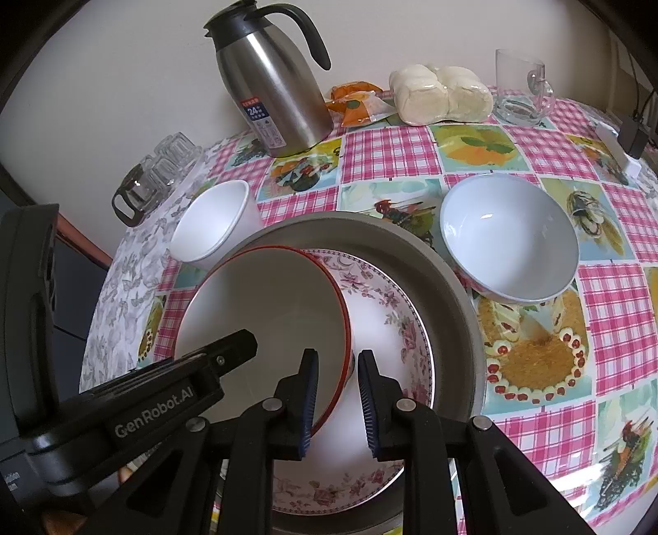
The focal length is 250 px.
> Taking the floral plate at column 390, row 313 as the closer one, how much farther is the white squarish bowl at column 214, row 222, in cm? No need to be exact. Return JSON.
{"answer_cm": 14}
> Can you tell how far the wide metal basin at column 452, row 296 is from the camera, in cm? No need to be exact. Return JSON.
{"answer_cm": 13}
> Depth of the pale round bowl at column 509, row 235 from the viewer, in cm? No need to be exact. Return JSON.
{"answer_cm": 18}
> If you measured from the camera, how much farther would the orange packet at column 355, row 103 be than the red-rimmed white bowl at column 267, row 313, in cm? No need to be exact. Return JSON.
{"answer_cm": 14}
